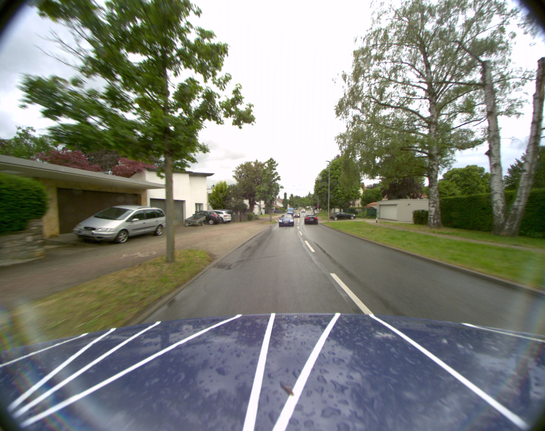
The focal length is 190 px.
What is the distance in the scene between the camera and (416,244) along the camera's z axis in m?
8.69

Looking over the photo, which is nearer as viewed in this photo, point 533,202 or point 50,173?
point 50,173

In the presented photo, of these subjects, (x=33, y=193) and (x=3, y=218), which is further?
(x=33, y=193)

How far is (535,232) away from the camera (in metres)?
10.5

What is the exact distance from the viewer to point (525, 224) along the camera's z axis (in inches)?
427

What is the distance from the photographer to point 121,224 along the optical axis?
29.6 ft

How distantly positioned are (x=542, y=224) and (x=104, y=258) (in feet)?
67.5

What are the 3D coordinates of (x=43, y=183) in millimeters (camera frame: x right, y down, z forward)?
(-9934, -1473, 8258)

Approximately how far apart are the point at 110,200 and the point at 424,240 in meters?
17.7

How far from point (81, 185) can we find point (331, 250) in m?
12.8

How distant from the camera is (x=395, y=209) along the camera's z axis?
94.0 ft

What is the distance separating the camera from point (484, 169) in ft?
201

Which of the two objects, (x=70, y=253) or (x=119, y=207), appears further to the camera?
(x=119, y=207)

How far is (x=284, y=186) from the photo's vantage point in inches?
1224

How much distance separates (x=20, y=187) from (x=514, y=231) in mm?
19720

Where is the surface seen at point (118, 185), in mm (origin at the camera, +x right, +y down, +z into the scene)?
(-8673, -1787, 10688)

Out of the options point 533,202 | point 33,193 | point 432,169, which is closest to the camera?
point 33,193

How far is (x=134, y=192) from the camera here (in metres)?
13.0

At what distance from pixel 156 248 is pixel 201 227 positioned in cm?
979

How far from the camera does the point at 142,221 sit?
10455mm

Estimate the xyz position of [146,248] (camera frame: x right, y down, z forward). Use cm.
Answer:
(-562, 137, 843)

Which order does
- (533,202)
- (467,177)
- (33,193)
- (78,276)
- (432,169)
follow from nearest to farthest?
(78,276), (33,193), (533,202), (432,169), (467,177)

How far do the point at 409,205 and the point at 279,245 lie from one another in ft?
82.4
